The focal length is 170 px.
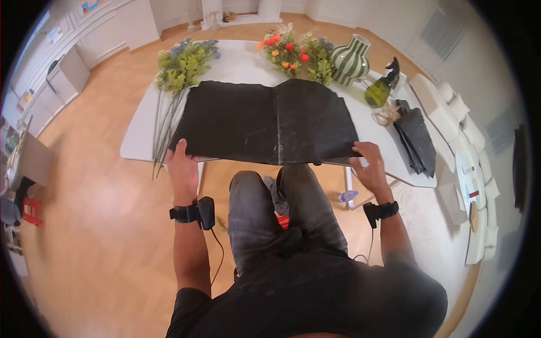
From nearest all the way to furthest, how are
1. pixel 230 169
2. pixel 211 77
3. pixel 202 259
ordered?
pixel 202 259
pixel 211 77
pixel 230 169

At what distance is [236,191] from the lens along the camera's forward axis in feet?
1.745

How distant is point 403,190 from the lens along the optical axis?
1267 mm

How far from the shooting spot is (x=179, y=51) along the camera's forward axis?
474 millimetres

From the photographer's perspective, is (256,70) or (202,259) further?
(256,70)

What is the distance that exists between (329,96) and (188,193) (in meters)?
0.484

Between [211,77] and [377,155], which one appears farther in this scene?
[211,77]

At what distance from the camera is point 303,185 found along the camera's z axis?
513 millimetres

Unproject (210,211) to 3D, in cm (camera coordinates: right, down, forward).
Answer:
(-10.6, 8.8, 33.8)

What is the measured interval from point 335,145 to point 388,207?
0.213 meters

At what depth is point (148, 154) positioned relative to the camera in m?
0.387

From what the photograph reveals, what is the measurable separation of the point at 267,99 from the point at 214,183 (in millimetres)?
782

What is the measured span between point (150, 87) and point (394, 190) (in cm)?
182.0

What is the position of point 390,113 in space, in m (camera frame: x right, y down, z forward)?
(0.491, -0.212, 0.508)

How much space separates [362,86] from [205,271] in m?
0.815

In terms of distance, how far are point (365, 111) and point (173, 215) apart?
67.0cm

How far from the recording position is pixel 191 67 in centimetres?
44.9

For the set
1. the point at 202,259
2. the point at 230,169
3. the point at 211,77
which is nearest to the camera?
the point at 202,259

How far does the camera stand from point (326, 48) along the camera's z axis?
0.497 m

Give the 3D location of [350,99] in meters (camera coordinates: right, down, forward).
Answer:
(0.316, -0.248, 0.528)

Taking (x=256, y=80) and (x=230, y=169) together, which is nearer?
(x=256, y=80)

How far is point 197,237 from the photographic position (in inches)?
13.42

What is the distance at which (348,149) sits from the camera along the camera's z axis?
0.424 metres
